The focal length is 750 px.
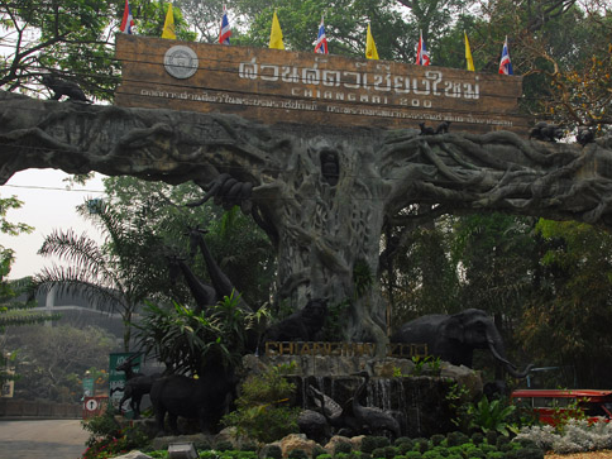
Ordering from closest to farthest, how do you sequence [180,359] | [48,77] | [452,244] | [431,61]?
[180,359]
[48,77]
[452,244]
[431,61]

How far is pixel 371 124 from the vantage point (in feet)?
65.7

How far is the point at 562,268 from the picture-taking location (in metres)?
26.2

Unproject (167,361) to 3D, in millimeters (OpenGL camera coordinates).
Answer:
(-2484, -2361, -13543)

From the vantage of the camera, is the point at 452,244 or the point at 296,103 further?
the point at 452,244

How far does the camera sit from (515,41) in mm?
26653

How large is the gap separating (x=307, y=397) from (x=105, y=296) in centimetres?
1065

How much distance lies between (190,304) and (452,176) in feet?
29.7

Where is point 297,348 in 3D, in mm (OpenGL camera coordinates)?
(-160, -2336, -14754)

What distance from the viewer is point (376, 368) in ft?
48.1

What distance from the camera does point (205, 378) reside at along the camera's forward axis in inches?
522

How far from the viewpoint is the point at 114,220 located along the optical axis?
22.8 metres

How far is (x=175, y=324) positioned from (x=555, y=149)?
11.9 metres

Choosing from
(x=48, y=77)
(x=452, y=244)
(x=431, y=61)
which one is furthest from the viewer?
(x=431, y=61)

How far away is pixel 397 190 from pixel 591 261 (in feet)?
29.8

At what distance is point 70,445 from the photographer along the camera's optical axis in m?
19.6

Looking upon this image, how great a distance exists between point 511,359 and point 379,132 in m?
12.9

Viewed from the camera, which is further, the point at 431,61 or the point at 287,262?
the point at 431,61

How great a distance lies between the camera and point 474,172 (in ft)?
63.8

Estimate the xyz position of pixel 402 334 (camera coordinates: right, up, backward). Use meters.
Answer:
(2.27, -2.46, -17.56)

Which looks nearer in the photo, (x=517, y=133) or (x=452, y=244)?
(x=517, y=133)

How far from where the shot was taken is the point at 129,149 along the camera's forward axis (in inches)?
705

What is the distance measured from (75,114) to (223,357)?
786cm
